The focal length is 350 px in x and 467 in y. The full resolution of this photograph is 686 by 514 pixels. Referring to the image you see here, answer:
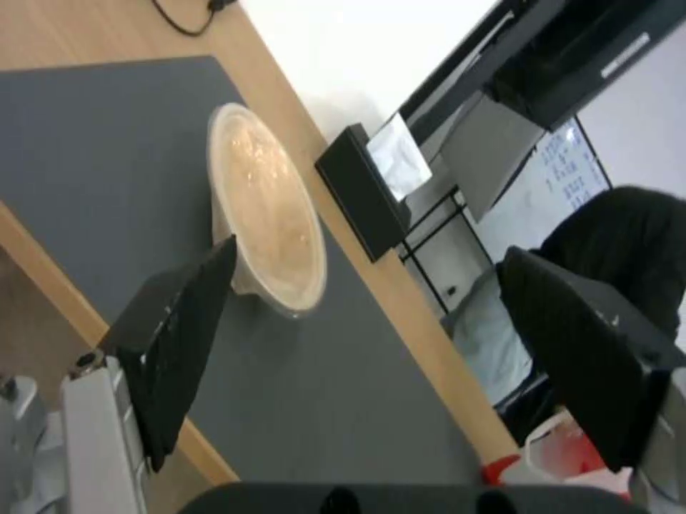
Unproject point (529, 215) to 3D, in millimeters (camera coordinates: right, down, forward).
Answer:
(1362, -242, 2537)

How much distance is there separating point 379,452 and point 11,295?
1.051 meters

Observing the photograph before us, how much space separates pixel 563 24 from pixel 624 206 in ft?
1.919

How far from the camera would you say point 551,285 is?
3.98 inches

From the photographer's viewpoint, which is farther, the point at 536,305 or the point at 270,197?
the point at 270,197

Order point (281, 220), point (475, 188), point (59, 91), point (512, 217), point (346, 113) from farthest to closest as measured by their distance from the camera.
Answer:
point (512, 217), point (475, 188), point (346, 113), point (281, 220), point (59, 91)

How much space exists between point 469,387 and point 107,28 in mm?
892

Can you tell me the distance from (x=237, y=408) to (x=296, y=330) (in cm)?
12.2

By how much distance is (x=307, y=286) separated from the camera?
353 millimetres

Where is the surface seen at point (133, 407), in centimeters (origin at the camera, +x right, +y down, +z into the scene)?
(-4.8, 2.5, 7.8)

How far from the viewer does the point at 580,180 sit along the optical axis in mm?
2395

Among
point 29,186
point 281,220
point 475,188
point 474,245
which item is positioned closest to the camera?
point 29,186

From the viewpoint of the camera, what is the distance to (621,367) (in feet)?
0.261

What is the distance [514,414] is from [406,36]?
4.210 ft

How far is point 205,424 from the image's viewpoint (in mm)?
280

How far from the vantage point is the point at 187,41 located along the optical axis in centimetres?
50.9

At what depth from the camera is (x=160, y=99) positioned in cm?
40.1

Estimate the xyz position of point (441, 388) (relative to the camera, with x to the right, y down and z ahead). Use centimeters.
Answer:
(20.5, 20.2, 72.5)

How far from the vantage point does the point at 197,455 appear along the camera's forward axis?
27.9 centimetres

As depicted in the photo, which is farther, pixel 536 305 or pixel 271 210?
pixel 271 210

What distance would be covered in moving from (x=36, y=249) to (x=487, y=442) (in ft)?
2.823

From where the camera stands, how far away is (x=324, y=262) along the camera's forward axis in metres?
0.387

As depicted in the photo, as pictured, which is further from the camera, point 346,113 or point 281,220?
point 346,113
